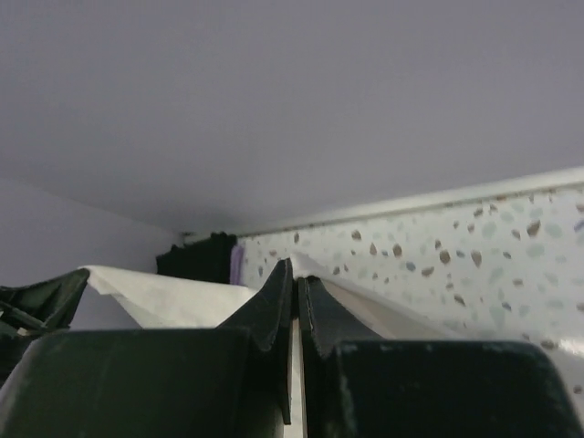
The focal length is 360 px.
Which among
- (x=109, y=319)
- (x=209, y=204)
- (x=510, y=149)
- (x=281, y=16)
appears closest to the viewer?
(x=281, y=16)

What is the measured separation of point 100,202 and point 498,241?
71.9 centimetres

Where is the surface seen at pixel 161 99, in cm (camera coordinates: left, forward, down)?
(14.1, 36.7, -12.8)

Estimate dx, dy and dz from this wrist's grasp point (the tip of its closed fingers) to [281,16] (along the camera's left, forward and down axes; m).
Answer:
(0.012, 0.110, -0.169)

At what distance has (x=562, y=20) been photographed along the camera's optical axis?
0.804ft

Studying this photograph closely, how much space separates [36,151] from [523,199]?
0.678m

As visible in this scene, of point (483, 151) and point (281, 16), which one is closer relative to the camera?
point (281, 16)

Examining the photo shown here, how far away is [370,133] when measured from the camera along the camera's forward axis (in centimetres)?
39.8

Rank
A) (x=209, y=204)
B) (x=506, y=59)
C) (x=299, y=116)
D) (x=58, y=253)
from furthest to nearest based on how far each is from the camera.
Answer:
1. (x=58, y=253)
2. (x=209, y=204)
3. (x=299, y=116)
4. (x=506, y=59)

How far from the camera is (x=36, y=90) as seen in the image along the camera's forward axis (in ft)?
1.229

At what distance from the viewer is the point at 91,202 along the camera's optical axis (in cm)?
73.6

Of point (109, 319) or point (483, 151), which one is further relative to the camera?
point (109, 319)

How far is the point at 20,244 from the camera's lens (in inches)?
26.39

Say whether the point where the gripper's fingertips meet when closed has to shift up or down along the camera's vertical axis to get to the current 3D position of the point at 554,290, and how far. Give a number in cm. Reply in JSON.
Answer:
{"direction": "down", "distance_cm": 5.8}

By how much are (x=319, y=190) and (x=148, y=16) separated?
346 millimetres

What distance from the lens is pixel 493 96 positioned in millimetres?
324

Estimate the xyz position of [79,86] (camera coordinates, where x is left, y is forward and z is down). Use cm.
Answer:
(22.2, 35.8, -14.0)

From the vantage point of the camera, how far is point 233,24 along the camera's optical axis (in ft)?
0.881

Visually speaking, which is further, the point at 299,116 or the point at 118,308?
the point at 118,308

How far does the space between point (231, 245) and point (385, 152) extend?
0.423 meters

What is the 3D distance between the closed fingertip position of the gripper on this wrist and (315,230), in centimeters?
50.8

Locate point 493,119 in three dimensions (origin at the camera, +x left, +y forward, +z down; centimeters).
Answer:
(-19.5, 35.8, -10.5)

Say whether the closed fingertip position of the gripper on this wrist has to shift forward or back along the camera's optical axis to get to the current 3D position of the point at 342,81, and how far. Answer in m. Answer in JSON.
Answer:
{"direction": "forward", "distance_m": 0.171}

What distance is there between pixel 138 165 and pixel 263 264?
299 mm

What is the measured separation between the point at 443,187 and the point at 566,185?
0.474 ft

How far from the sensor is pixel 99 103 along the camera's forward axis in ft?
1.256

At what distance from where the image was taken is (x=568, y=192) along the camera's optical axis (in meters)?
0.429
